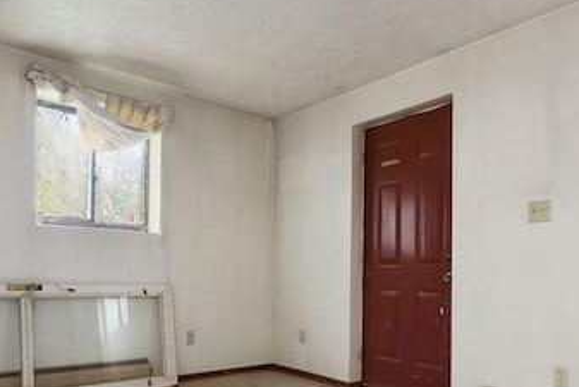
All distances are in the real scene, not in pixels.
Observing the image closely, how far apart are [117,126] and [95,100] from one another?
0.23 meters

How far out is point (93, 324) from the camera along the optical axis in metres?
3.28

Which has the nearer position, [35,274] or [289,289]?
[35,274]

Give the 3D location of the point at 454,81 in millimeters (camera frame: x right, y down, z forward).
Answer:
(1082, -709, 3273)

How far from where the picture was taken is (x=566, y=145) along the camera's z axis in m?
2.69

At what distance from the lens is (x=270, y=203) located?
4.54 m

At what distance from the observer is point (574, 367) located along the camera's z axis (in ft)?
8.01

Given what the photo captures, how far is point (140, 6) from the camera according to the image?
8.93ft

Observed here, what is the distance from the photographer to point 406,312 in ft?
11.2

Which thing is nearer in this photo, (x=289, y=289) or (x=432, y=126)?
(x=432, y=126)

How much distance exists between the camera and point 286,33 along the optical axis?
3.05 meters

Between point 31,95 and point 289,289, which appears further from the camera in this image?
point 289,289

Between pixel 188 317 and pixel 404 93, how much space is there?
8.03 feet

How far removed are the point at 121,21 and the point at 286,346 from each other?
2909mm

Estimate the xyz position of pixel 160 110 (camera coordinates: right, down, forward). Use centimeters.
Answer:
(-103, -63, 380)

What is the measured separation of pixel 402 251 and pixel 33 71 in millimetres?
2889

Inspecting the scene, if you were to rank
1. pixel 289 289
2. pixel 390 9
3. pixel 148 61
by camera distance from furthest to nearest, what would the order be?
pixel 289 289 > pixel 148 61 > pixel 390 9

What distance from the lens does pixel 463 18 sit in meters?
2.90

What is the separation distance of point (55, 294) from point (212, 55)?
1.97m

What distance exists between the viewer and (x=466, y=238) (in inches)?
120

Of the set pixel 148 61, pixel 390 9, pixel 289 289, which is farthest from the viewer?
pixel 289 289

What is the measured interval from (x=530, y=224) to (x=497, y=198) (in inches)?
10.1

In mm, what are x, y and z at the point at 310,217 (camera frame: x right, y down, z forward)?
(177, 235, 4156)
